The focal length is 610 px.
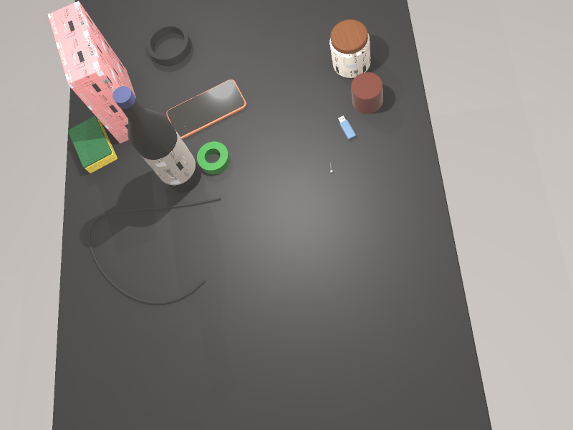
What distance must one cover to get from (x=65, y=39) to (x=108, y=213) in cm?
33.2

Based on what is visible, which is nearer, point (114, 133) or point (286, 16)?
point (114, 133)

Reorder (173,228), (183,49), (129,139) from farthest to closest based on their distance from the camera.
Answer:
(183,49)
(173,228)
(129,139)

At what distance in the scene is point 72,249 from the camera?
1.192 metres

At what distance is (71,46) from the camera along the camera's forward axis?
42.61 inches

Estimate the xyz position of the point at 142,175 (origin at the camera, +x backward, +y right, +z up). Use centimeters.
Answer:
(-122.6, -28.9, 8.0)

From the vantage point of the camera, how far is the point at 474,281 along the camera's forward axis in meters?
1.773

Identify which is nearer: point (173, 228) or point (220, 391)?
point (220, 391)

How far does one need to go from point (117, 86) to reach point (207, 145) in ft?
0.660

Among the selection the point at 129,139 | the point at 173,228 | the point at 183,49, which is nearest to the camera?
the point at 129,139

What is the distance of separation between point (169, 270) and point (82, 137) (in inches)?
13.48

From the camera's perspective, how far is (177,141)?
1.068m

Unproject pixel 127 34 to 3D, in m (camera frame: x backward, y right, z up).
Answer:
(-1.361, -0.356, 0.403)

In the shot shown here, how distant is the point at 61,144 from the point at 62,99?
7.30 inches

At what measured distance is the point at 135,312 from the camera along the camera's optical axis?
1125 millimetres

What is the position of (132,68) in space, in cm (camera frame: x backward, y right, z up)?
(-132.5, -33.5, 31.8)

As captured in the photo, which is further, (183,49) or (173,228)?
(183,49)

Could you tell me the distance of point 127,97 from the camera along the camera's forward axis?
930mm

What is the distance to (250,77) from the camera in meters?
1.269

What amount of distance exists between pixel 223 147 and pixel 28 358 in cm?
113.7

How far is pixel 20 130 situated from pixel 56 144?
165 mm

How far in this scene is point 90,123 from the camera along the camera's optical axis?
1.251 meters

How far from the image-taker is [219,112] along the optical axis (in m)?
1.241
